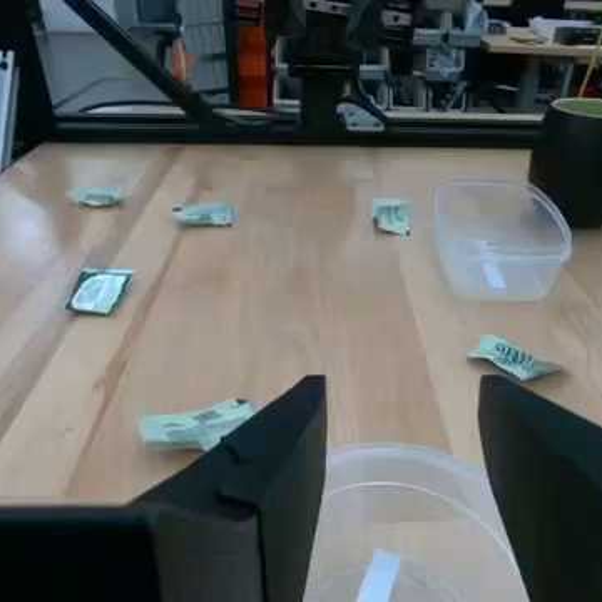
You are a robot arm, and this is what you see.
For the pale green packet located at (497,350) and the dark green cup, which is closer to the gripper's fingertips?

The pale green packet.

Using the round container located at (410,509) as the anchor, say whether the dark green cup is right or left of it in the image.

Right.

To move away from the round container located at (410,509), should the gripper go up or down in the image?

Up.

